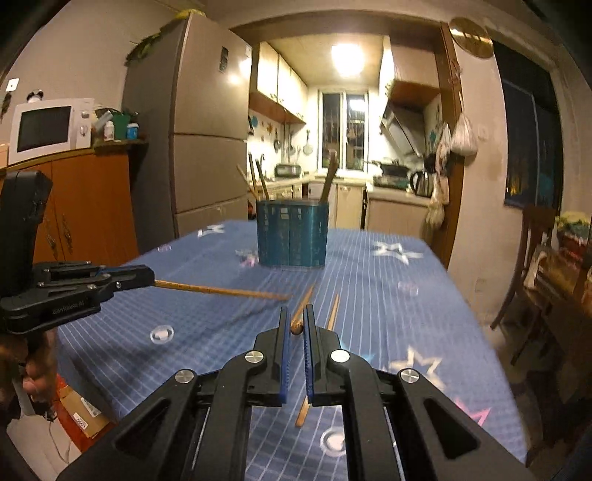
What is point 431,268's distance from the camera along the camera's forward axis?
474mm

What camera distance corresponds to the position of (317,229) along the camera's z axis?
1.476ft

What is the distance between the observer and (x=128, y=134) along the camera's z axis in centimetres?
71.4

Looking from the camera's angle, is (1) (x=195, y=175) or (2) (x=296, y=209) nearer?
(2) (x=296, y=209)

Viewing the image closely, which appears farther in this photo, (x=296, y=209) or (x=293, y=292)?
(x=296, y=209)

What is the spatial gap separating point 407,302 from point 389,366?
0.518ft

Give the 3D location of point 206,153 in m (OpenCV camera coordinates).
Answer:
(-0.421, -0.467, 0.954)

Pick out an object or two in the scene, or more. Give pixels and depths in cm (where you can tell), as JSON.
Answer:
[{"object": "microwave", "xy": [48, 127]}, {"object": "fridge", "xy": [207, 148], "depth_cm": 94.9}, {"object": "kettle", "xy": [421, 183], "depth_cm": 147.1}, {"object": "chair", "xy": [517, 286]}]

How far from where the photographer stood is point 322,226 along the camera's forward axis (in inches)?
17.87

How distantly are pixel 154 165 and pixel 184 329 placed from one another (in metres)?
0.90

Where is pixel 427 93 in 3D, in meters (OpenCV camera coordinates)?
(1.022, -1.228, 1.216)

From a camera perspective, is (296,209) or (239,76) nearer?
(296,209)

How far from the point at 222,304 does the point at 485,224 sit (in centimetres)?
151.1

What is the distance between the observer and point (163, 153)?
0.81 metres

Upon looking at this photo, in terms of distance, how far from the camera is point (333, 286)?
0.41 metres

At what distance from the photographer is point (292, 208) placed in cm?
43.2

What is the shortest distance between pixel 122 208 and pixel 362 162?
326.9 centimetres

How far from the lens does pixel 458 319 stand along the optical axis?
0.940 ft
